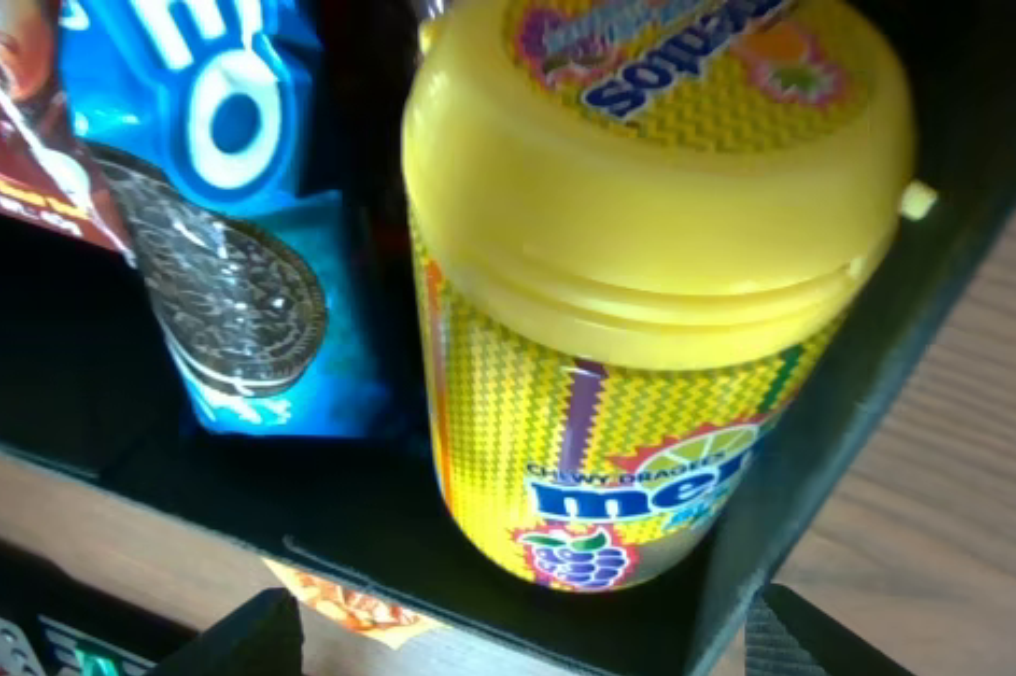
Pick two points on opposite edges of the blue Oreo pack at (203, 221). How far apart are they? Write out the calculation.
Real size ≈ 3.3 cm
Endpoints: (129, 239), (336, 189)
Size in pixels = √((336 - 129)² + (239 - 189)²) = 213 px
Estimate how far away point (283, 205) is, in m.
0.10
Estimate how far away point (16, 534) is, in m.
0.35
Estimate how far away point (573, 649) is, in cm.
12.1
